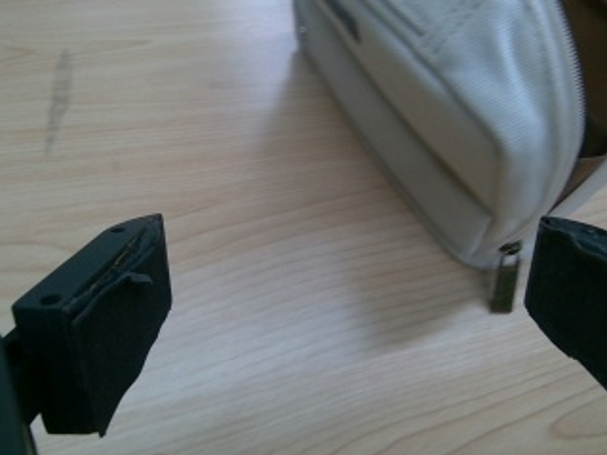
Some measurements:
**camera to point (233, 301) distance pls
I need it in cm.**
Close to 17.9 cm.

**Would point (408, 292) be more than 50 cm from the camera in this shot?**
no

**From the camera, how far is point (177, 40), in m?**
Depth: 0.277 m.

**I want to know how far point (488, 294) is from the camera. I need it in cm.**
Roughly 19.1 cm from the viewpoint.

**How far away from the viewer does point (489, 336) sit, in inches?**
Close to 7.1 in.

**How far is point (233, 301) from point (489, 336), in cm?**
I get 11.3 cm.

